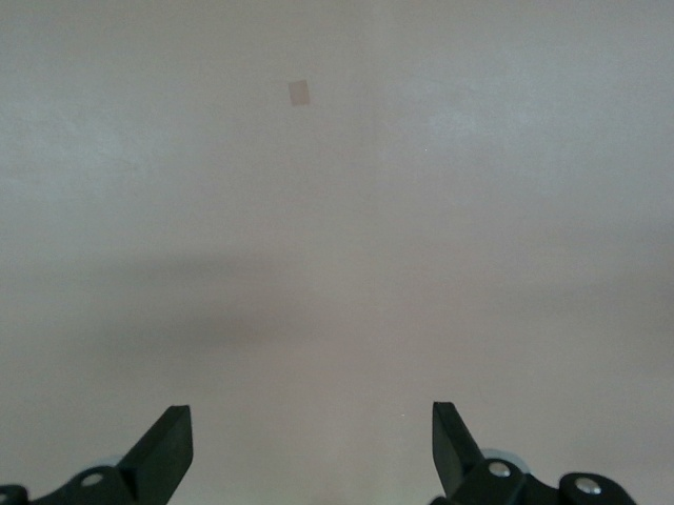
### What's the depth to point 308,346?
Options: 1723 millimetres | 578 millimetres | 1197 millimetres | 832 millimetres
578 millimetres

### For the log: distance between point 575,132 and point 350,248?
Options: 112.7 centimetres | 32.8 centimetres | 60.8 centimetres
32.8 centimetres

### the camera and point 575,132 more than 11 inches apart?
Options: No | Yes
Yes

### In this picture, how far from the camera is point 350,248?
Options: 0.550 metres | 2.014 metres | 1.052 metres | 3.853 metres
0.550 metres

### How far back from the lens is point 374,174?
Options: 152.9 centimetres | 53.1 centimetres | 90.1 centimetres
53.1 centimetres

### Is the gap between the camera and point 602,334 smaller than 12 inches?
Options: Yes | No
No

